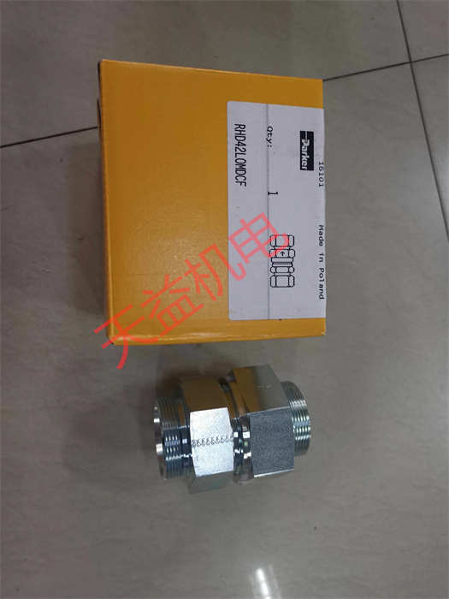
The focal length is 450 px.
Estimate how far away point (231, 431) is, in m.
0.27
